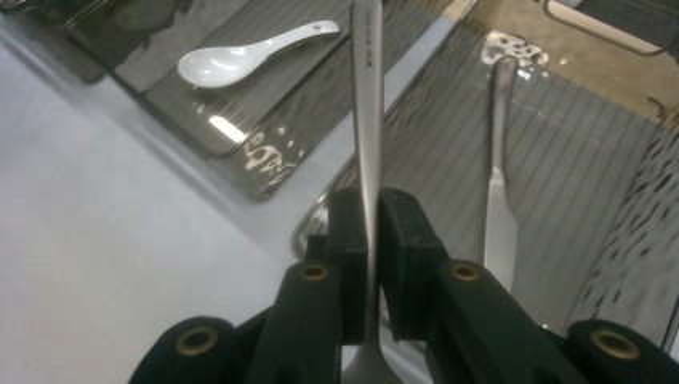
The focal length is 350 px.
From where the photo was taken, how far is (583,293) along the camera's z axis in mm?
216

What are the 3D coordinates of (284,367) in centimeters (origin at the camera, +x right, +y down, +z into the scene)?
(-0.7, 2.3, 4.6)

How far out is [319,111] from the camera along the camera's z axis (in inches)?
9.12

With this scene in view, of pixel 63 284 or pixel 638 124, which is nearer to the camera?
pixel 63 284

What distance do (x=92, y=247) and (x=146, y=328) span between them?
74 mm

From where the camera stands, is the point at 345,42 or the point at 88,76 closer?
the point at 345,42

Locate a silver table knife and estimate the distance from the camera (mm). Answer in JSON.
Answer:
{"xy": [500, 199], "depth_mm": 244}

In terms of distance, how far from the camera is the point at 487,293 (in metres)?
0.062

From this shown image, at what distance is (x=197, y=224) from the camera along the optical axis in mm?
249

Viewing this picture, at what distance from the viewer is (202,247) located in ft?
0.796

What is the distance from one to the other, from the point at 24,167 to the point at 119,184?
82 millimetres

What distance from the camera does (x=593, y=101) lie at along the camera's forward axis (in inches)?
10.59

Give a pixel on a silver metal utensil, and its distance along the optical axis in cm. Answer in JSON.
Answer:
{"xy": [365, 96], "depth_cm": 9.1}

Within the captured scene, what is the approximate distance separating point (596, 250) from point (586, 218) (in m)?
0.022

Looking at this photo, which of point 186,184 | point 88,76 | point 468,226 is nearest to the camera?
point 468,226

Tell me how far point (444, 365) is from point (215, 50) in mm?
284

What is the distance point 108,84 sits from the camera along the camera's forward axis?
0.297m

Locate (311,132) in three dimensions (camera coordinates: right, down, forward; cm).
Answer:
(-1.9, -4.1, 24.0)

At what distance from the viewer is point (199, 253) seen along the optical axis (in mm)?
241
